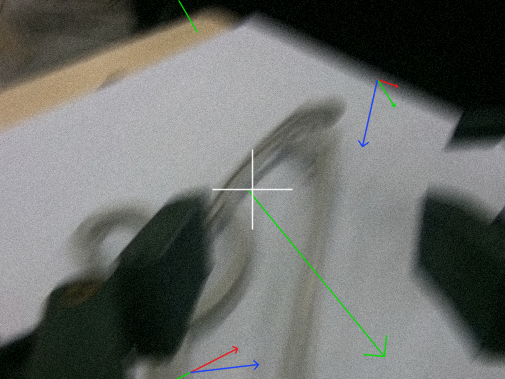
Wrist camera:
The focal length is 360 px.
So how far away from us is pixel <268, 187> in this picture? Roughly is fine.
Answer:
36 centimetres.
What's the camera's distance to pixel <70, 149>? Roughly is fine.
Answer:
37 centimetres.
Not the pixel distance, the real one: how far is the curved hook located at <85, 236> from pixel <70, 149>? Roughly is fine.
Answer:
12 centimetres.
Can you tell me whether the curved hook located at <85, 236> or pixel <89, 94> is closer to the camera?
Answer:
The curved hook located at <85, 236>.
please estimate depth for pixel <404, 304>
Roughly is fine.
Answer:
28 centimetres.
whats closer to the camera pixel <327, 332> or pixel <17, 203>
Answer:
Pixel <327, 332>.
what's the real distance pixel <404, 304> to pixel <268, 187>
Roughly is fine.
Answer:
16 centimetres.
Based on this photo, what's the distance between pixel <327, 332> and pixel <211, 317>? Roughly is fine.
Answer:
9 centimetres.
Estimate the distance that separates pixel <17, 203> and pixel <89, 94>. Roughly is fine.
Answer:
16 centimetres.
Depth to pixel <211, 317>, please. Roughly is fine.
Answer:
27 centimetres.
